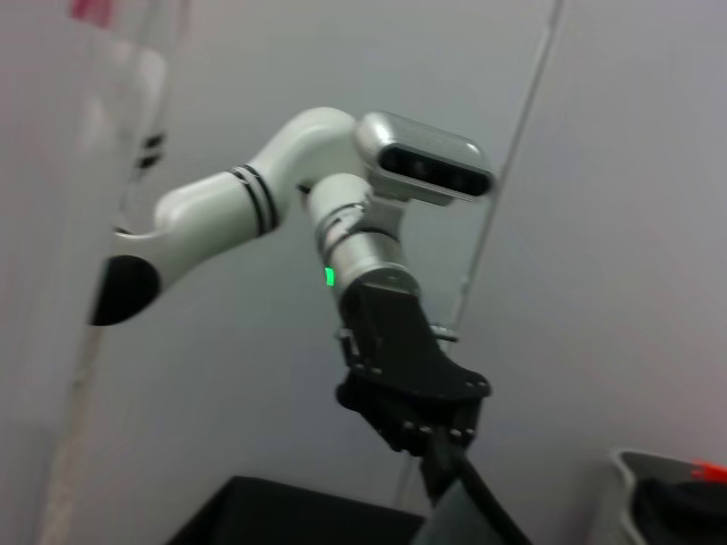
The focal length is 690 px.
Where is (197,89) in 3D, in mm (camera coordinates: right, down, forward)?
(-178, -191, 709)

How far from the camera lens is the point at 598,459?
854 millimetres

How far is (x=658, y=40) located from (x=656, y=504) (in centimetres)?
46.4

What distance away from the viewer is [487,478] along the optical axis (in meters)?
0.853

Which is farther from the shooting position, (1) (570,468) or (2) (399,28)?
(1) (570,468)

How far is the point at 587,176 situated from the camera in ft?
2.482

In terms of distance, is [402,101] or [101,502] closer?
[402,101]

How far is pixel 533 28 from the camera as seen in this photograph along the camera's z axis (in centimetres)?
71.0

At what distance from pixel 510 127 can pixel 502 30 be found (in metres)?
0.098

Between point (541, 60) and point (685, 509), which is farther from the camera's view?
point (541, 60)

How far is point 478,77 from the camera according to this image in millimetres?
720

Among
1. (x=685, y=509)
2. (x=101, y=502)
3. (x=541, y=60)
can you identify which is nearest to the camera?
(x=685, y=509)

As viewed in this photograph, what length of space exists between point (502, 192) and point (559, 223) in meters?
0.075

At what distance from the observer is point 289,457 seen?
826 millimetres

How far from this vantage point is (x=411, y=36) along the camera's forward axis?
2.321 ft

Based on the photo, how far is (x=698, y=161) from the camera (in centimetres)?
76.4

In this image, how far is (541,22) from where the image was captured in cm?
70.9

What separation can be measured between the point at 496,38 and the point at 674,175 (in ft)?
0.822

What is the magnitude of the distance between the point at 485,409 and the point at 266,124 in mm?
417

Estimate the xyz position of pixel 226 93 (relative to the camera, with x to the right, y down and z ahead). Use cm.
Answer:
(-14.9, -18.6, 71.0)

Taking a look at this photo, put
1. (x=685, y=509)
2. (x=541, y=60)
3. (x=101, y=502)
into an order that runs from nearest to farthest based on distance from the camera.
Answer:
(x=685, y=509) < (x=541, y=60) < (x=101, y=502)

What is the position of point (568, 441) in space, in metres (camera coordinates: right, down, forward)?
(0.241, 0.203, 0.845)

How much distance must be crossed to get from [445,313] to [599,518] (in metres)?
0.270
